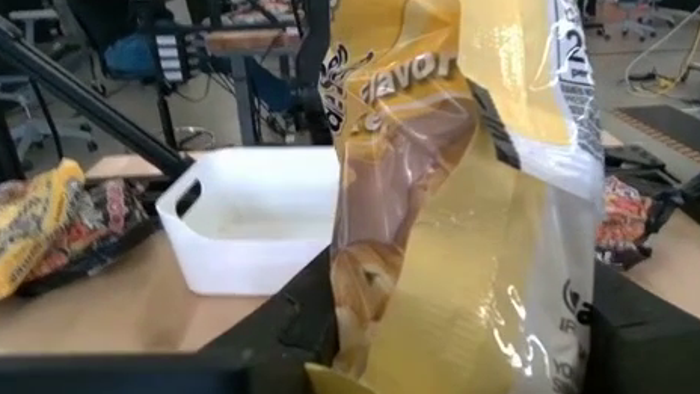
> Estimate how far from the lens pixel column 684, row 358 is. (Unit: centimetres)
Close to 4.9 cm.
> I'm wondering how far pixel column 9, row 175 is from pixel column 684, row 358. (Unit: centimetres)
Close to 62.9 cm.
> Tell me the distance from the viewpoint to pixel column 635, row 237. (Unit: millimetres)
Pixel column 635, row 237 sits about 410 mm away.
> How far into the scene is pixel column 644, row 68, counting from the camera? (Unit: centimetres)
Around 407.2 cm.
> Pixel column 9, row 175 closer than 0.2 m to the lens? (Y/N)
N
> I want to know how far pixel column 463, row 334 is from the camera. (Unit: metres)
0.065 m or so.
